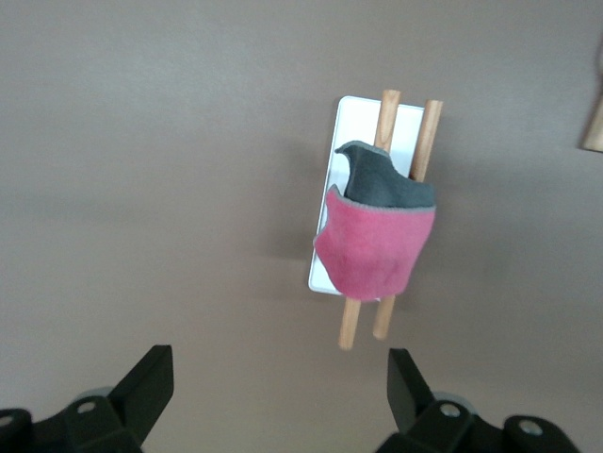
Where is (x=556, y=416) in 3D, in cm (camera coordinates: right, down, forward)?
(37.0, 27.3, 53.2)

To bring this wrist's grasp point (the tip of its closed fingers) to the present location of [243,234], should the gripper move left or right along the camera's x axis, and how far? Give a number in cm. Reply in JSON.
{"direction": "left", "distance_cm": 6.7}

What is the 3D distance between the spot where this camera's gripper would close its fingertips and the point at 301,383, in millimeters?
393

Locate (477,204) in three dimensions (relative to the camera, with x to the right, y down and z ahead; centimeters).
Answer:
(21.3, -3.2, 44.8)

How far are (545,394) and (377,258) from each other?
0.405 metres

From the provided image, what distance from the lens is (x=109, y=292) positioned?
0.489m

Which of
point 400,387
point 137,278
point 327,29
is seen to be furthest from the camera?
point 137,278

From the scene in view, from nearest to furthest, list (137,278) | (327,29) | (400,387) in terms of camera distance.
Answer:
1. (400,387)
2. (327,29)
3. (137,278)

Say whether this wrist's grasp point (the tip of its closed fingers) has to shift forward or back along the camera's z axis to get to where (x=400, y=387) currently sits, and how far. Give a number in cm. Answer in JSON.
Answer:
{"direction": "back", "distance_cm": 3.5}

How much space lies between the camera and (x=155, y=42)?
404 millimetres

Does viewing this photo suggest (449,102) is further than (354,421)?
No

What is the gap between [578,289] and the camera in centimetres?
47.7

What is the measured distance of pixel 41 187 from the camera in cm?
45.0

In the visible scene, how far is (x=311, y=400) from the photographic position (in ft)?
1.745

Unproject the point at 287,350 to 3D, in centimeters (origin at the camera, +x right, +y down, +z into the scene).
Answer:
(-2.3, 16.7, 50.9)

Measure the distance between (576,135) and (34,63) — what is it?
0.629 m

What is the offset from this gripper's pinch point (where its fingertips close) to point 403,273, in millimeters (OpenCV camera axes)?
(105, -21, 185)

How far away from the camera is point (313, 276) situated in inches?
18.43

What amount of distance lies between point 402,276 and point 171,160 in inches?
11.78

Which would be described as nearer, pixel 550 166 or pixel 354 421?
pixel 550 166

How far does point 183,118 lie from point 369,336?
368 millimetres

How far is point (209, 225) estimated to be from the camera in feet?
1.511

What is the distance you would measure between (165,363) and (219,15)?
0.384 m

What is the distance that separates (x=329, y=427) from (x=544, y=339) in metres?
0.330

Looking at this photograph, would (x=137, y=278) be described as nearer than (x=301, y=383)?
Yes

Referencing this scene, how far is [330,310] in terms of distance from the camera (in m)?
0.491

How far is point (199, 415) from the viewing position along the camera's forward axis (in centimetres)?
54.3
